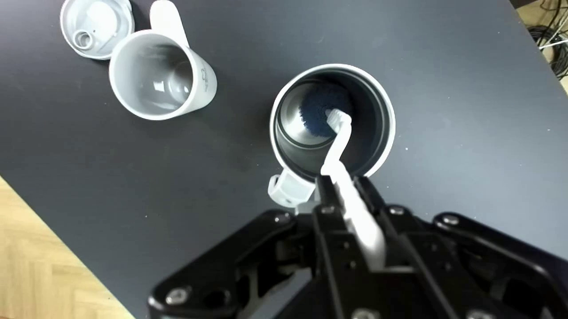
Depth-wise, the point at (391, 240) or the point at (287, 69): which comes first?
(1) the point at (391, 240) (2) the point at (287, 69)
(1)
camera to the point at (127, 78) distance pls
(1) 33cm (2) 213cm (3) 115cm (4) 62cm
(1)
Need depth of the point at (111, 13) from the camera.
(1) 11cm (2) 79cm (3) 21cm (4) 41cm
(4)
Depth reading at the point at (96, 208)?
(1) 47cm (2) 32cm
(1)
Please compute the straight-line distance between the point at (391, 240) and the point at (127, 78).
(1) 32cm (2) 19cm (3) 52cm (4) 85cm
(1)
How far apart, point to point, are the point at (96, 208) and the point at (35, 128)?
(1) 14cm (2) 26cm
(1)
